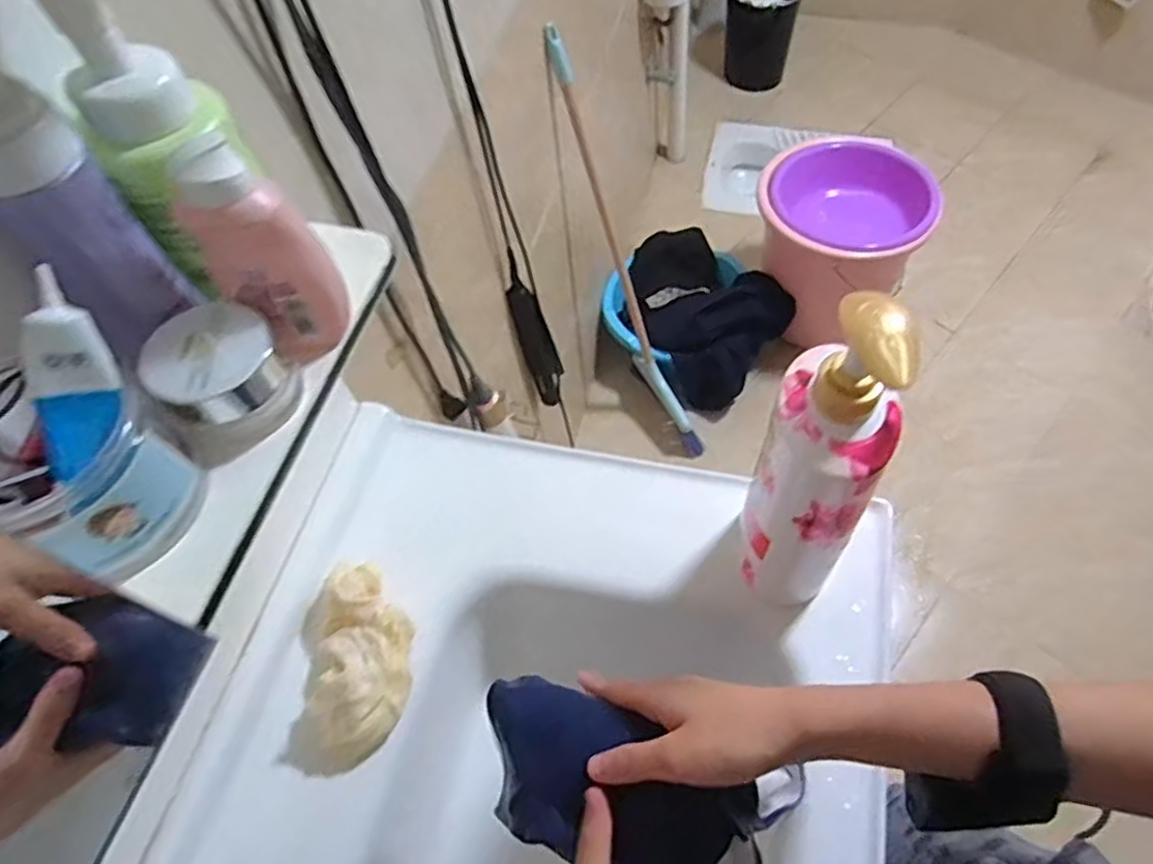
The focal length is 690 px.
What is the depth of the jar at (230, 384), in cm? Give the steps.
Edge pixels: (176, 314), (264, 440)
Real span ≈ 7.4 cm
Apparent span = √((264 - 176)² + (440 - 314)²) = 154 px
Depth = focal length × real span / apparent span = 690 × 7.4 / 154 = 33.2 cm
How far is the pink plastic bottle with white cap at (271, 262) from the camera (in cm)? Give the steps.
Edge pixels: (170, 158), (341, 341)
Real span ≈ 11.7 cm
Apparent span = √((341 - 170)² + (341 - 158)²) = 250 px
Depth = focal length × real span / apparent span = 690 × 11.7 / 250 = 32.3 cm
